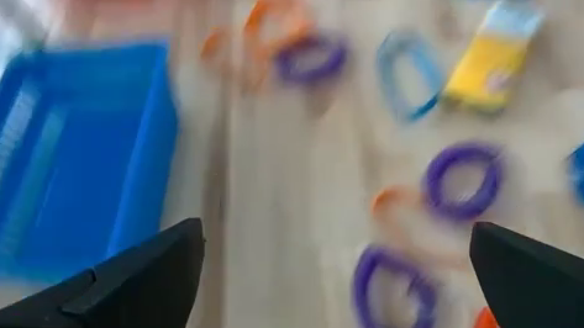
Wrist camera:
| proximity winner pixel x=132, y=180 vs pixel x=542, y=303 | pixel x=542, y=303 |
| distance camera to pixel x=14, y=290 | 25.2 centimetres |
| measured distance pixel x=35, y=276 to pixel x=542, y=303 | 20.8 centimetres |
| nearest pick (pixel x=399, y=220, pixel x=293, y=125) | pixel x=399, y=220 |
| pixel x=35, y=276 distance from viewpoint | 19.0 centimetres |
| pixel x=111, y=192 range from camera | 27.5 centimetres |
